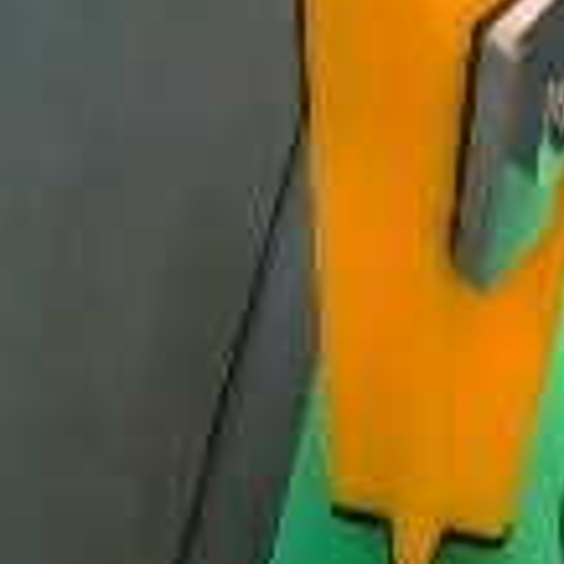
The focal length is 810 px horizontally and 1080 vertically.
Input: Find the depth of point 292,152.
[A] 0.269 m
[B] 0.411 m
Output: B
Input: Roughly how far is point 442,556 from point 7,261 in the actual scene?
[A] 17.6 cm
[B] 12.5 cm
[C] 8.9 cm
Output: A
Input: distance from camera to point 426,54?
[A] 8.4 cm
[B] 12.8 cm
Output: B
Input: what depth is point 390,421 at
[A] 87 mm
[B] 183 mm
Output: B
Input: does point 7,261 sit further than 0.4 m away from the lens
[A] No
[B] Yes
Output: A
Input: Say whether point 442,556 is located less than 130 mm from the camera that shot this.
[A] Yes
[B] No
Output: B
